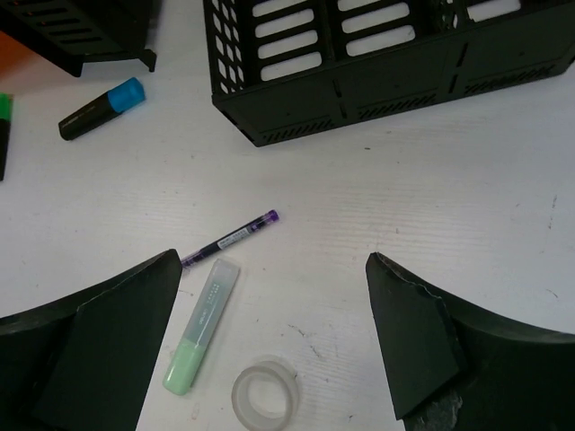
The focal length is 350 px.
pixel (391, 273) camera depth = 4.7 in
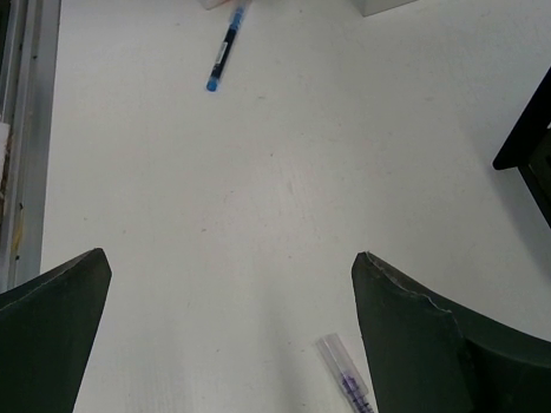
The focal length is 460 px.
pixel (119, 306) camera depth = 13.3 in
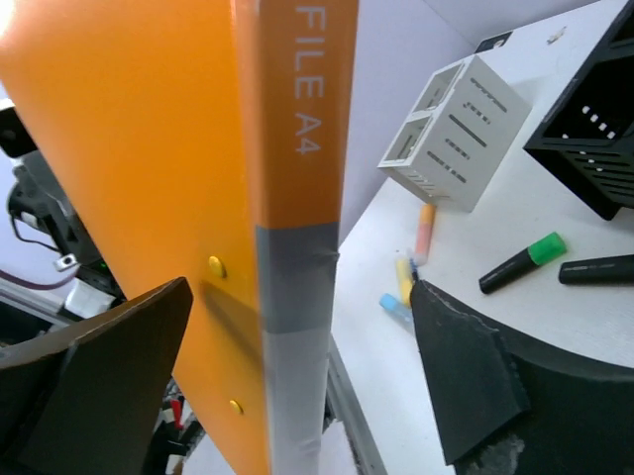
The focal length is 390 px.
pixel (164, 288) camera depth = 5.0 in
